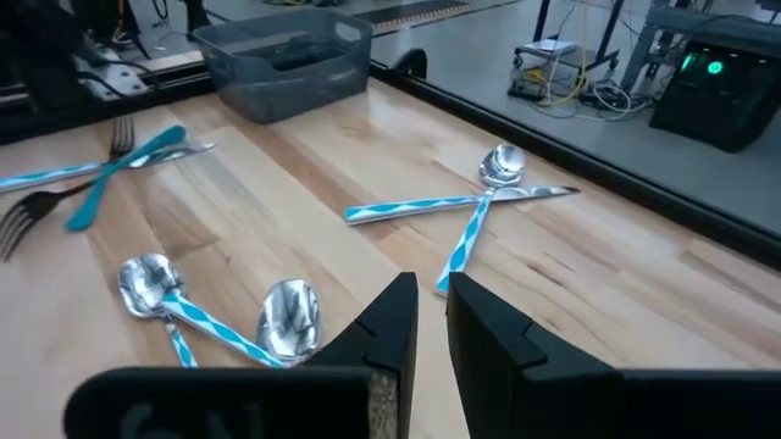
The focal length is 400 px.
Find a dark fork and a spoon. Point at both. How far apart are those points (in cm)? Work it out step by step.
Dark fork: at (31, 209), depth ≈ 32.5 cm
Spoon: at (288, 331), depth ≈ 24.3 cm
Offset across the image ≈ 25.0 cm
Depth offset = 32.5 − 24.3 = 8.2 cm
Straight-line distance = √(offset across the image² + depth offset²) = √(25.0² + 8.2²) = 26.3 cm
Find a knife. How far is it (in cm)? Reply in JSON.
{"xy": [370, 212], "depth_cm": 33.8}
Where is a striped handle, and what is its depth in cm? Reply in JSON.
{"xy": [459, 256], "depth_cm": 29.9}
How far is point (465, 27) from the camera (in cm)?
376.2
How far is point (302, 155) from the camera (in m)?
0.425
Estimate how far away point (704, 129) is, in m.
2.140
